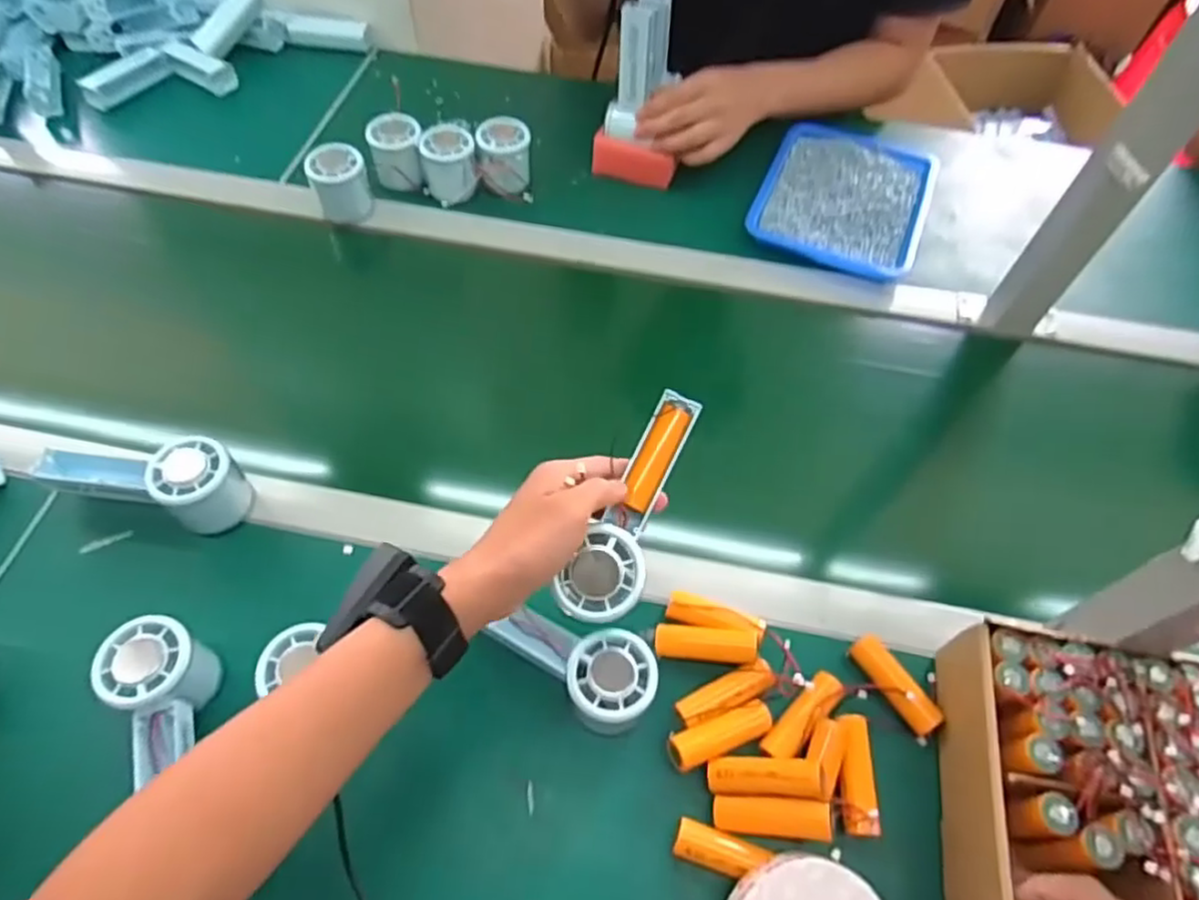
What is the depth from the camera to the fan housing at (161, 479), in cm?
53.9
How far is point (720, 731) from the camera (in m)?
0.46
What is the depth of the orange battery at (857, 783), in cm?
46.0
